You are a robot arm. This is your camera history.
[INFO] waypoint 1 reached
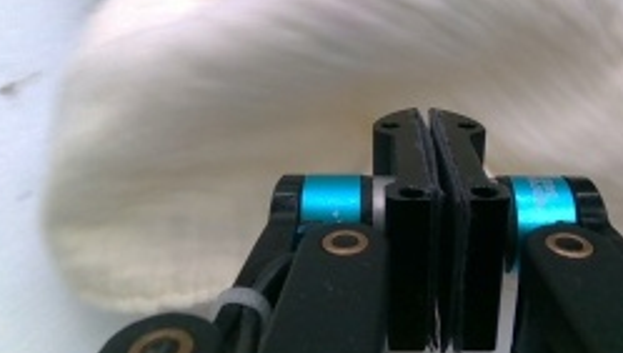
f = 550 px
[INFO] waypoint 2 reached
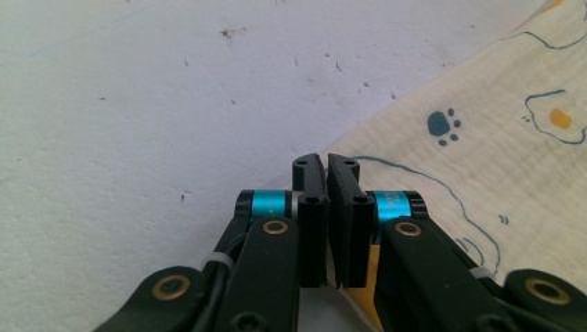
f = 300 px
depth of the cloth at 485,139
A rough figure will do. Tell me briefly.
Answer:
Estimated at 137 millimeters.
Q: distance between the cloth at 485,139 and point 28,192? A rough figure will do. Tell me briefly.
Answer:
Somewhere around 187 millimeters.
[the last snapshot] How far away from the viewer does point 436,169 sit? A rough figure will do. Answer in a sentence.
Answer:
It's roughly 112 millimeters from the lens.
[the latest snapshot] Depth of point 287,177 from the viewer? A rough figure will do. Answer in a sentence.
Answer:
It's roughly 119 millimeters from the lens.
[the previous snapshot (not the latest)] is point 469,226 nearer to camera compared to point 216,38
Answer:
yes
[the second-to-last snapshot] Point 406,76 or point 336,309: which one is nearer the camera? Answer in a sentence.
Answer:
Point 336,309 is nearer the lens.
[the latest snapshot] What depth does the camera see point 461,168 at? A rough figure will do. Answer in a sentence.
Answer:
It's about 114 millimeters away.
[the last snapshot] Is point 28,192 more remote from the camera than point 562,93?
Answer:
no
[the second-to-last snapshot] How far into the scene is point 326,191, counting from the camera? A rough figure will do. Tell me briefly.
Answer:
About 87 millimeters.
